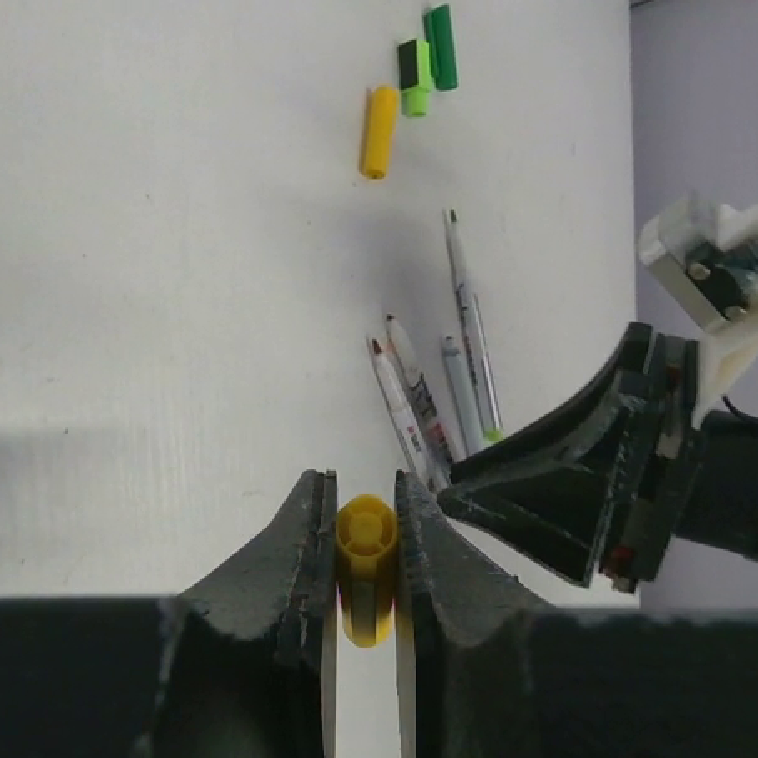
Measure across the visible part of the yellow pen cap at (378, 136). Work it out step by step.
Actual size ≈ 4.4 cm
Endpoints: (372, 179), (386, 85)
Size in the image = √((386 - 372)² + (179 - 85)²) = 95 px
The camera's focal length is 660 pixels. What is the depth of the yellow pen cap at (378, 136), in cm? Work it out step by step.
Distance from the camera = focal length × actual size / size in the image = 660 × 4.4 / 95 = 30.6 cm
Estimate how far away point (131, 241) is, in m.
0.21
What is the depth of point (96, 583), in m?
0.20
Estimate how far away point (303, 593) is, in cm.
8.0
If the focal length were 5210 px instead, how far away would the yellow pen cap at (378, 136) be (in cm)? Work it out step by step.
Distance from the camera = focal length × actual size / size in the image = 5210 × 4.4 / 95 = 241.3 cm
